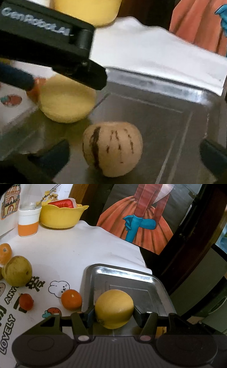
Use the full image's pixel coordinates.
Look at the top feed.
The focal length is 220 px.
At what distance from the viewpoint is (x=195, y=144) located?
21.8 centimetres

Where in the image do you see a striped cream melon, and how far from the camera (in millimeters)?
(112, 148), 141 millimeters

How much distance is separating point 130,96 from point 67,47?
196 millimetres

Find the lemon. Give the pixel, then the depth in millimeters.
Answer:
[66,102], 214 millimeters

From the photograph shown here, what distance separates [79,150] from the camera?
20.5cm

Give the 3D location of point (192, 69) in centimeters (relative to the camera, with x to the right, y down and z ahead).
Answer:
(15.1, -4.2, 41.1)

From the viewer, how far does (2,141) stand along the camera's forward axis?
19.4cm

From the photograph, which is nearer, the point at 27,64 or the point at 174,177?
the point at 174,177

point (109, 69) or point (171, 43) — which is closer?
point (109, 69)

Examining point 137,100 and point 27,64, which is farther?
point 27,64

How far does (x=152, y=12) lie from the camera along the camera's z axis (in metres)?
0.83

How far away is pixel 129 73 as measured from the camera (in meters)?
0.33

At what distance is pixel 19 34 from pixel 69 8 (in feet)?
1.47

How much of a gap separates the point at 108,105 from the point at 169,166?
112 millimetres

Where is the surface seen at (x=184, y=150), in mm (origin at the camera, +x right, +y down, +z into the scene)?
(70, 58, 210)

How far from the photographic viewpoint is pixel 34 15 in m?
0.10

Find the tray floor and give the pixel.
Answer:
(162, 108)

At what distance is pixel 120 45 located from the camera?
468 mm

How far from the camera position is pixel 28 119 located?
8.92 inches

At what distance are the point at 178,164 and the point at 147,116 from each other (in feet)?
0.26
